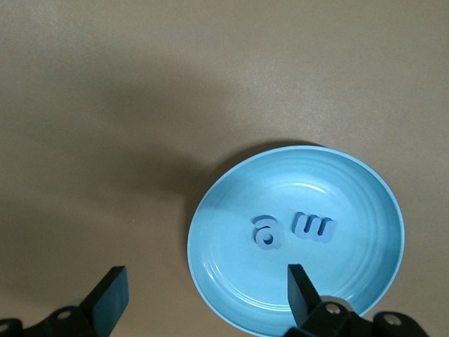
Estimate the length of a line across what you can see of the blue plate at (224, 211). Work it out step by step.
Real size ≈ 19.4 cm
Edges: (188, 266), (400, 210)
Apparent size = √((400 - 188)² + (266 - 210)²) = 219 px
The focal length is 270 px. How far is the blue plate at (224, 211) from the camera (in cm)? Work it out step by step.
Distance from the camera = focal length × real size / apparent size = 270 × 19.4 / 219 = 23.9 cm
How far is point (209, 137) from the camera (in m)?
0.245
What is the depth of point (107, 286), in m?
0.125
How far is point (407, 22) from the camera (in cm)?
22.2
